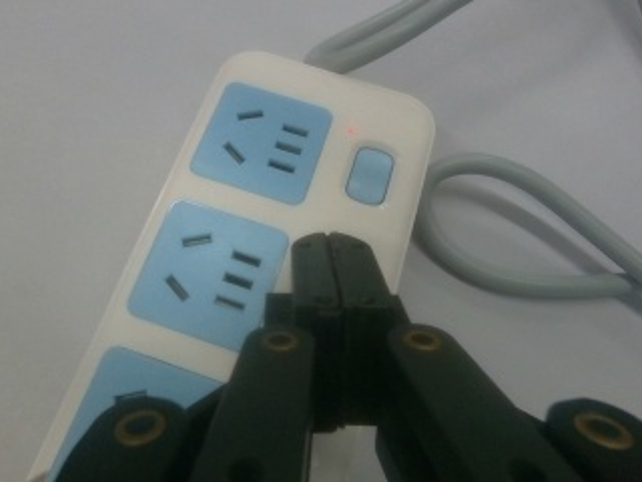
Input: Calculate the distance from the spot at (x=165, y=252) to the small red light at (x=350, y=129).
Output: around 6.5 centimetres
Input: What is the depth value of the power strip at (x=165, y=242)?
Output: around 11.4 centimetres
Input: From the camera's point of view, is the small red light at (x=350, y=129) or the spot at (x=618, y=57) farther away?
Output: the spot at (x=618, y=57)
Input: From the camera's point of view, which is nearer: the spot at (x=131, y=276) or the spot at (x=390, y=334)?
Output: the spot at (x=390, y=334)
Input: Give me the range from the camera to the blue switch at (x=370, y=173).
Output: around 12.8 centimetres
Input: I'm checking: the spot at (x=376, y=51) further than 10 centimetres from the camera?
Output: yep
